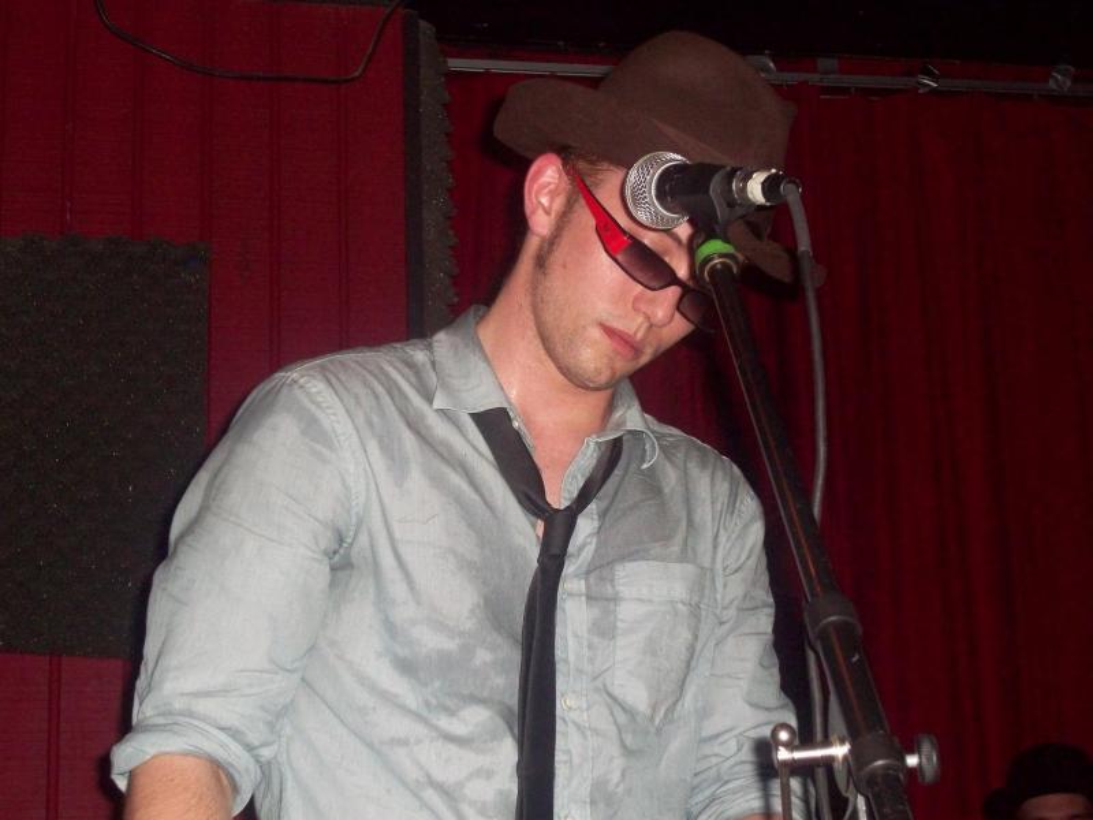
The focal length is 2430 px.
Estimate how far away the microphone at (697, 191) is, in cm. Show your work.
Opposite edges: (625, 176), (784, 202)
Physical span across the line of sight ≈ 10.1 cm
Span in pixels = √((784 − 625)² + (202 − 176)²) = 161 px
Distance = focal length × physical span ÷ span in pixels = 2430 × 10.1 ÷ 161 = 152.4 cm
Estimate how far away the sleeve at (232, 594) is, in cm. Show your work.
Opposite edges: (310, 378), (160, 819)
Physical span across the line of sight ≈ 35.7 cm
Span in pixels = √((310 − 160)² + (819 − 378)²) = 466 px
Distance = focal length × physical span ÷ span in pixels = 2430 × 35.7 ÷ 466 = 186.2 cm
